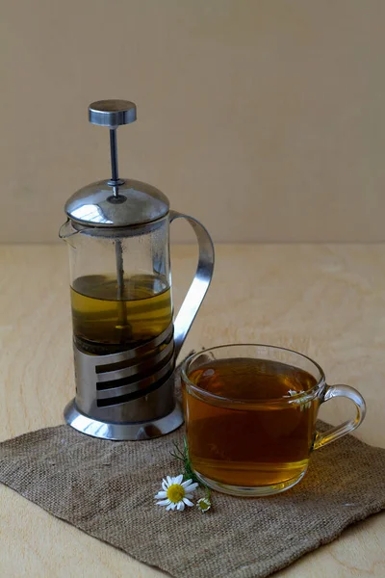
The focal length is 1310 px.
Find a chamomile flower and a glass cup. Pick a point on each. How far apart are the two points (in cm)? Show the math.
Chamomile flower: at (176, 493), depth ≈ 75.7 cm
Glass cup: at (256, 416), depth ≈ 74.1 cm
Difference in the image plane ≈ 6.5 cm
Depth difference = 75.7 − 74.1 = 1.6 cm
Straight-line distance = √(difference in the image plane² + depth difference²) = √(6.5² + 1.6²) = 6.7 cm
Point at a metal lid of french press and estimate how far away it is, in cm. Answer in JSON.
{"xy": [115, 189], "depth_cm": 79.7}
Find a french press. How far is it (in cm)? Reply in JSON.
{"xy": [126, 300], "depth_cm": 81.2}
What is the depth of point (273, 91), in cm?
116.4
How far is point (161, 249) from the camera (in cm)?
83.2
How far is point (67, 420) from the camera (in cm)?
84.2
